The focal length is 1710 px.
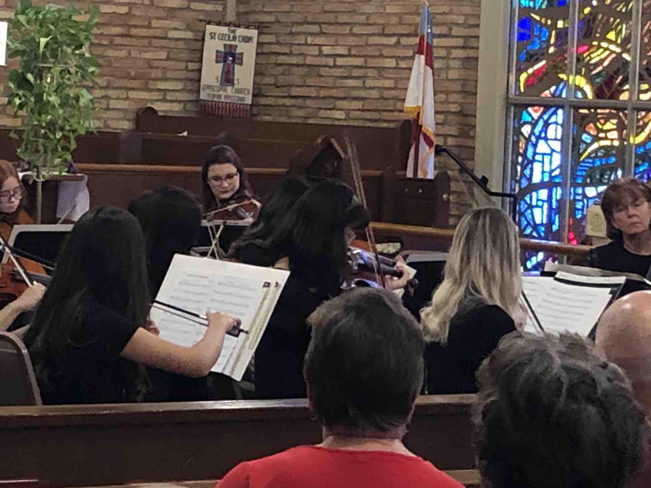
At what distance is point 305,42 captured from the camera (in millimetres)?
12147

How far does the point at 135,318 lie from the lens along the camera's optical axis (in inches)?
163

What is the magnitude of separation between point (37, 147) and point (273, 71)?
10.9 feet

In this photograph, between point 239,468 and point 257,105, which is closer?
point 239,468

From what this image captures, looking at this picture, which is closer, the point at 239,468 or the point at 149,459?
the point at 239,468

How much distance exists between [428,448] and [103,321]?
828 mm

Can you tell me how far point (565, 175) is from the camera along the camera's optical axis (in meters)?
11.1

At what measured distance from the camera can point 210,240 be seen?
6.69 metres

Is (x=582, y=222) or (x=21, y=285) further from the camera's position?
(x=582, y=222)

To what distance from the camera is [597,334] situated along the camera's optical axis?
9.93 feet

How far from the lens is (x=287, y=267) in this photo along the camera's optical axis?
4801 millimetres

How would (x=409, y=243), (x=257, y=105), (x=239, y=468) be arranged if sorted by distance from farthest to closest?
1. (x=257, y=105)
2. (x=409, y=243)
3. (x=239, y=468)

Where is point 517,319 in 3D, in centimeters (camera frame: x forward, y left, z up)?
(469, -52, -20)

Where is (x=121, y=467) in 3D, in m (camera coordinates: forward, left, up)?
(3.74, 0.45, -0.49)

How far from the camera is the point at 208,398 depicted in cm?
472

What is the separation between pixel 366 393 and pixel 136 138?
8.56 meters

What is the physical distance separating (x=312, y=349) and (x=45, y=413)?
3.33 ft

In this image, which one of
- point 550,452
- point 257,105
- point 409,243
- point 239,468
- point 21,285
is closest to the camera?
point 550,452

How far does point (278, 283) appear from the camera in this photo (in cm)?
440

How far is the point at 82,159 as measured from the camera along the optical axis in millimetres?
11137

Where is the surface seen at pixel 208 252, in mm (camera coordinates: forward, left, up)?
(6395, 439, -30)

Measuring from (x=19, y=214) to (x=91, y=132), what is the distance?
3852mm

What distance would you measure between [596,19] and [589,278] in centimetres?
620
